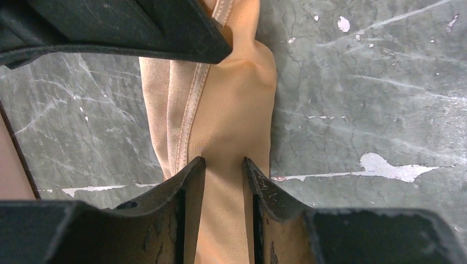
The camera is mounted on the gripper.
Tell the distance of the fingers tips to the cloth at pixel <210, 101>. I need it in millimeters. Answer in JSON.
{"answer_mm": 38}
